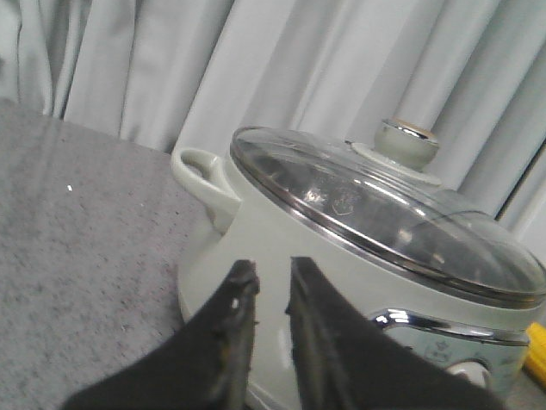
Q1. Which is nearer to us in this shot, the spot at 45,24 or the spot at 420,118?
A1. spot at 45,24

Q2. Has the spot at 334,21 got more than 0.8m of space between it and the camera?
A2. No.

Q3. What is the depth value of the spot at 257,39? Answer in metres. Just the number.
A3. 0.595

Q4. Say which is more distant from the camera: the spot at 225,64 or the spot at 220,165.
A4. spot at 225,64

